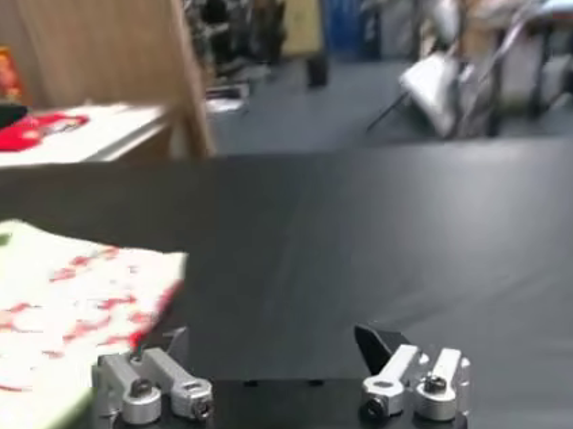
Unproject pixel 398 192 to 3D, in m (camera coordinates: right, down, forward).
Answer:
(0.119, -0.023, 0.487)

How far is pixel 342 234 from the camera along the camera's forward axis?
42.3 centimetres

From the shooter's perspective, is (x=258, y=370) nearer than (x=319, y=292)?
Yes

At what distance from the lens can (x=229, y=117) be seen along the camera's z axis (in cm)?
452.8

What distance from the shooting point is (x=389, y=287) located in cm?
34.3

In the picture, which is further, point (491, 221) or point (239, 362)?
point (491, 221)

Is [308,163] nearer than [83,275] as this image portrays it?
No

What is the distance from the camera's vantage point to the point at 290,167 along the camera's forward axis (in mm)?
599

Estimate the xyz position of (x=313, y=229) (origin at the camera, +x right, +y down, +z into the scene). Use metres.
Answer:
(0.026, 0.015, 0.442)

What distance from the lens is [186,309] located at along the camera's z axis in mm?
349

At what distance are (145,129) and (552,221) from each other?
94.5 cm

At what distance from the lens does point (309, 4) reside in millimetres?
7391

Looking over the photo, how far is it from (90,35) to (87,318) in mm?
1429

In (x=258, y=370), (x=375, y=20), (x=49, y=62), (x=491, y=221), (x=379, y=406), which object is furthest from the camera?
(x=375, y=20)

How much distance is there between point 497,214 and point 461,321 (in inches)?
6.24

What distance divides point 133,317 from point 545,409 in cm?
24.9

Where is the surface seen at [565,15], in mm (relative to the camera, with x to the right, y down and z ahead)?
(935, -668, 1591)

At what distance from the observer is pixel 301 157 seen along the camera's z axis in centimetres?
62.4

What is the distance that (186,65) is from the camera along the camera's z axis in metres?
1.09

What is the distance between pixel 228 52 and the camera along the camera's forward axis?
20.837 ft

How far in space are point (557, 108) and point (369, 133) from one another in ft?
4.24

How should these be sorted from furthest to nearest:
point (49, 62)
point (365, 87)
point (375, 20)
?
point (375, 20)
point (365, 87)
point (49, 62)

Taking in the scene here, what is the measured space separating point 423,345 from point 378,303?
51 millimetres
